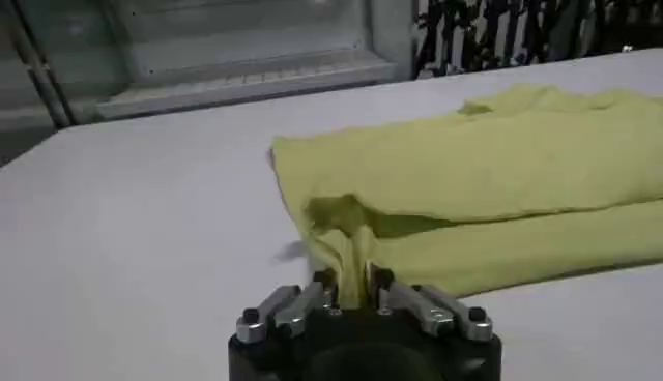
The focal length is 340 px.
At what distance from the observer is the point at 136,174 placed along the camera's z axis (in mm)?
411

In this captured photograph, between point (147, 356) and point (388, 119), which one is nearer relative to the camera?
point (147, 356)

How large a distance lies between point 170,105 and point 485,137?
0.923 metres

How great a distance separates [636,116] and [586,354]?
375 millimetres

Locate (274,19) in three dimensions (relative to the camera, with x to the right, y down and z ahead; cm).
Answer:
(-21.9, -65.9, 127.5)

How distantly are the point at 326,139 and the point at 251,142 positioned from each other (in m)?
0.108

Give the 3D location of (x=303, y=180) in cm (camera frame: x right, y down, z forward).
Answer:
(-3.1, -1.5, 35.5)

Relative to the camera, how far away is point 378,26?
1.200 m

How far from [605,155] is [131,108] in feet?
3.634

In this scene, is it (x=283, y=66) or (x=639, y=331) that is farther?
(x=283, y=66)

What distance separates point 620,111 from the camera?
0.421 metres

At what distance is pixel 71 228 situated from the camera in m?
0.319

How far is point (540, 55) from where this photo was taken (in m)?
1.349

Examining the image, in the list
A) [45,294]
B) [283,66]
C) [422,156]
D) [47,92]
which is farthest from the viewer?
[283,66]

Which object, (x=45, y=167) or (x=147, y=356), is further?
(x=45, y=167)

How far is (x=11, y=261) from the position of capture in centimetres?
28.4

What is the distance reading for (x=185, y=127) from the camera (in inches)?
21.26

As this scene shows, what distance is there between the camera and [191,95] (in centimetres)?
100.8

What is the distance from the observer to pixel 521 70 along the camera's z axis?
2.145ft

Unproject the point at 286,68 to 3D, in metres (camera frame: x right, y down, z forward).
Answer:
(-0.159, -0.436, 1.179)

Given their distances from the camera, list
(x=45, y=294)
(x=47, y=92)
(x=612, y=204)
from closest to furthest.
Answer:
(x=45, y=294)
(x=612, y=204)
(x=47, y=92)

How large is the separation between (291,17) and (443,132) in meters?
1.087

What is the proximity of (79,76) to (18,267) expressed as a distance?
900 mm
